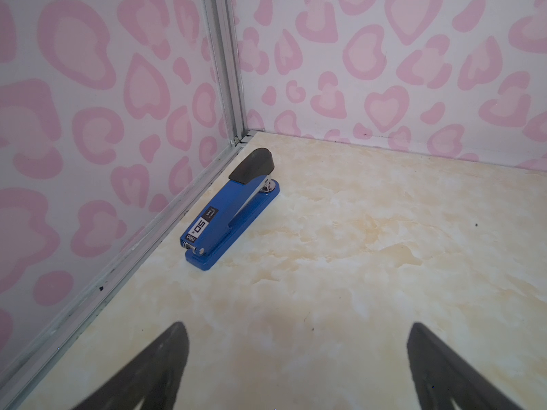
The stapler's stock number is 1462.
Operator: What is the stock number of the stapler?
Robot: The stapler's stock number is 1462.
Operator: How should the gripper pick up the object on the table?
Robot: Grip the stapler across its narrow sides around the middle, without pressing the top arm down.
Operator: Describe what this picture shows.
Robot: A blue stapler with a black end lies on a cream marbled surface, with pink heart-patterned walls behind it and two dark gripper fingers at the bottom edge.
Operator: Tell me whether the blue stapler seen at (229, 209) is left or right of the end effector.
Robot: left
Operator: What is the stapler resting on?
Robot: The stapler is on a cream-coloured surface with a marbled pattern.
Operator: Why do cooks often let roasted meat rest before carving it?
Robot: Resting helps the meat hold on to its juices when it is cut.
